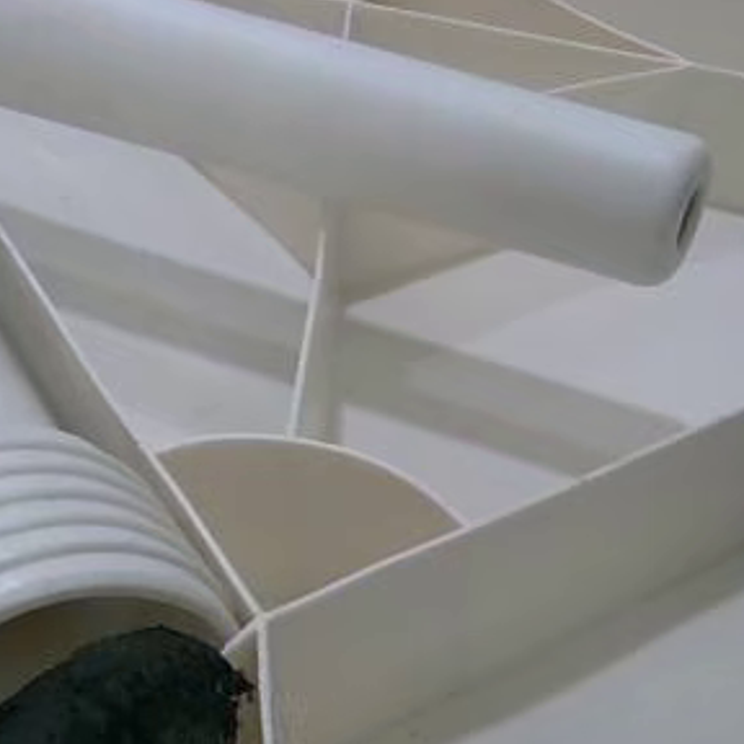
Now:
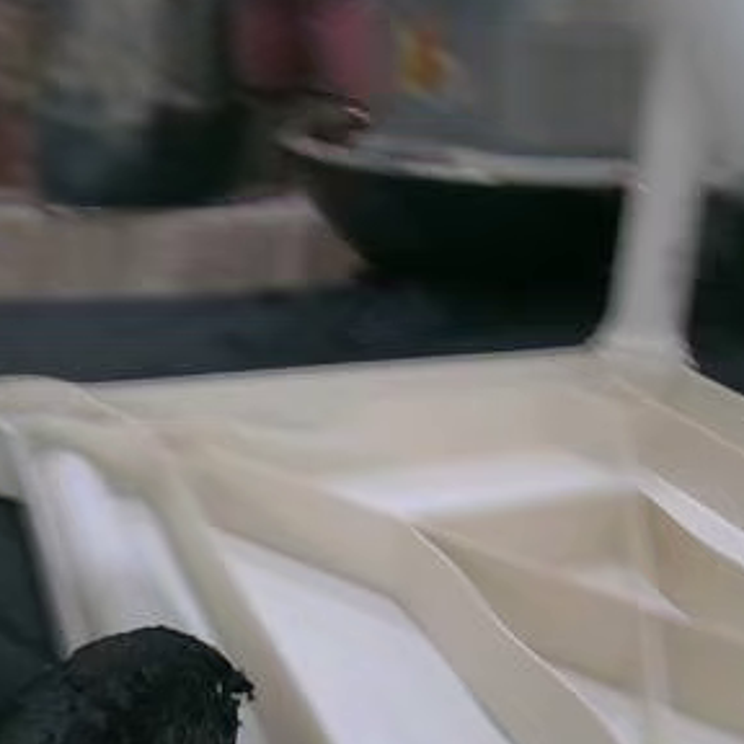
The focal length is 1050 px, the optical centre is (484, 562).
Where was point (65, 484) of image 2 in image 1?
out of view
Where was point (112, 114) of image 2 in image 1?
out of view
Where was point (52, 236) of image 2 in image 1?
out of view
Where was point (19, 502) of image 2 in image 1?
out of view
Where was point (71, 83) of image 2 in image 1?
out of view
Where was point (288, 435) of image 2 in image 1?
out of view
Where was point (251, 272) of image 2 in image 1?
out of view
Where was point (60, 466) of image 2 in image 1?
out of view
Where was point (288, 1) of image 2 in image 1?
out of view
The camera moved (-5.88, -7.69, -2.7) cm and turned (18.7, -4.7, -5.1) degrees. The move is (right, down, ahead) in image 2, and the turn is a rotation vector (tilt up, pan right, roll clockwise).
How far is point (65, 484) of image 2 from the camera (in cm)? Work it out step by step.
In image 1: out of view, so can't triangulate
Depth: about 41.7 cm
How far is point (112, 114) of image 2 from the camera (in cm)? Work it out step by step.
In image 1: out of view, so can't triangulate
Depth: about 92.6 cm
